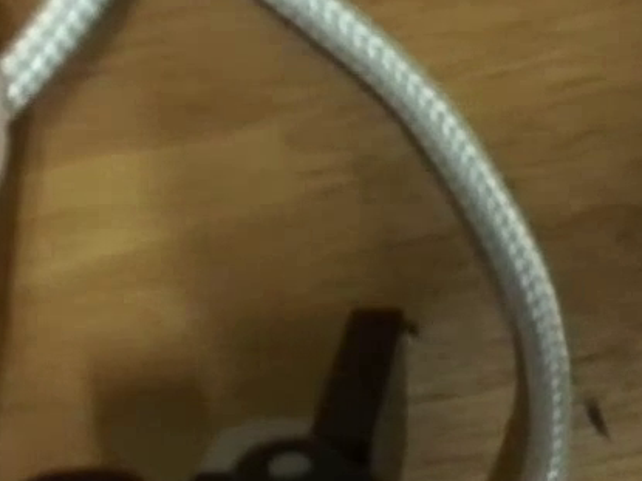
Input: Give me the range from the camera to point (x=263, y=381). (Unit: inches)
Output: Maybe 6.4 in.
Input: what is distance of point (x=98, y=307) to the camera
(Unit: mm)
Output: It's about 160 mm away.
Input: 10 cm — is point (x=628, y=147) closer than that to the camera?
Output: No.
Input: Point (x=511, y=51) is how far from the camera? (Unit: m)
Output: It's about 0.148 m away.
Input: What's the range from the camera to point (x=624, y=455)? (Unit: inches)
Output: I'd say 6.4 in.
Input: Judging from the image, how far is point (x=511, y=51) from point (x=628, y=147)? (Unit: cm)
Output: Approximately 2.1 cm.
